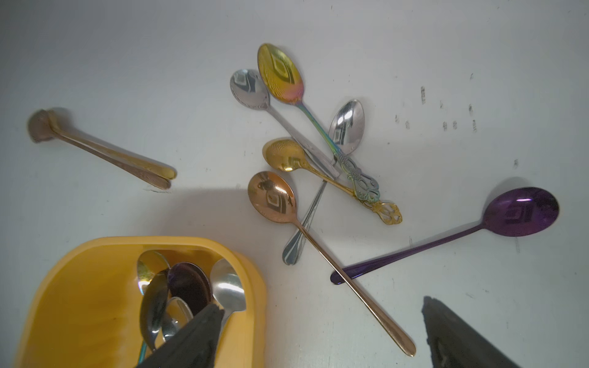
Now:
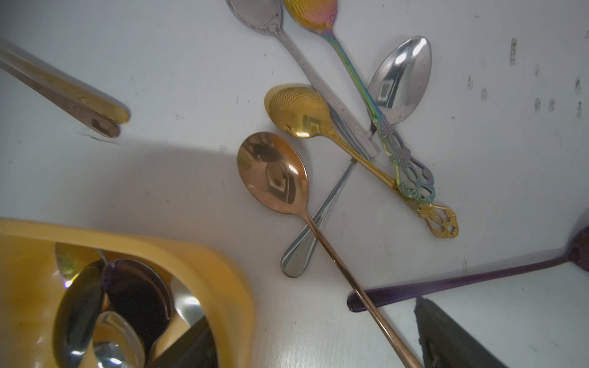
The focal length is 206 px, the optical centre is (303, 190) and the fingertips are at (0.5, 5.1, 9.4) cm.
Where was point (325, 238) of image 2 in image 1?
[311, 236]
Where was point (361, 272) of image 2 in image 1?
[338, 256]
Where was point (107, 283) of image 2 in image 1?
[170, 279]
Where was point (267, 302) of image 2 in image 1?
[275, 285]
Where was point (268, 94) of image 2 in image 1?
[264, 147]
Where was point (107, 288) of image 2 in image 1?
[170, 284]
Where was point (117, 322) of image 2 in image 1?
[179, 303]
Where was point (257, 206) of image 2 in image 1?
[263, 220]
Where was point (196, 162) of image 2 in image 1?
[221, 197]
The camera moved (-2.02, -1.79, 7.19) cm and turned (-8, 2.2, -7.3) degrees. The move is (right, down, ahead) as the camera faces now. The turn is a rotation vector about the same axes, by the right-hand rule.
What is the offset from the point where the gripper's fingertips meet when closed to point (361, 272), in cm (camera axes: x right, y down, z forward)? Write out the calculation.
Match in image 1: (338, 256)
Lens distortion: small
Corrected for the turn = (338, 256) rotated by (8, -2.2, 7.3) degrees = (322, 228)
Shift in y = 228 - 272 = -44 px
Pixels from centre = 228 - 190 = 38 px
Depth = (focal length * move down - pixels from centre * move ahead) / shift = (206 * (-1.79) - 38 * 7.19) / (-44) = (-368.74 - 273.22) / (-44) = -641.96 / (-44) = 14.6 cm
Right of the camera ≈ 4.1 cm
Down from the camera ≈ 5.4 cm
Offset = (right, down, depth) - fingertips = (4.1, 5.4, 14.6) - (0.5, 5.1, 9.4) = (3.6, 0.3, 5.2) cm
Between the fingers? no
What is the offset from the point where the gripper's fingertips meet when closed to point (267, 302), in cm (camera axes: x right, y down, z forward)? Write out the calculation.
Match in image 1: (275, 285)
Lens distortion: small
Corrected for the turn = (275, 285) rotated by (8, -2.2, 7.3) degrees = (259, 248)
Shift in y = 248 - 302 = -54 px
Pixels from centre = 248 - 190 = 58 px
Depth = (focal length * move down - pixels from centre * move ahead) / shift = (206 * (-1.79) - 58 * 7.19) / (-54) = (-368.74 - 417.02) / (-54) = -785.76 / (-54) = 14.6 cm
Right of the camera ≈ -2.6 cm
Down from the camera ≈ 7.4 cm
Offset = (right, down, depth) - fingertips = (-2.6, 7.4, 14.6) - (0.5, 5.1, 9.4) = (-3.1, 2.3, 5.2) cm
Between the fingers? no
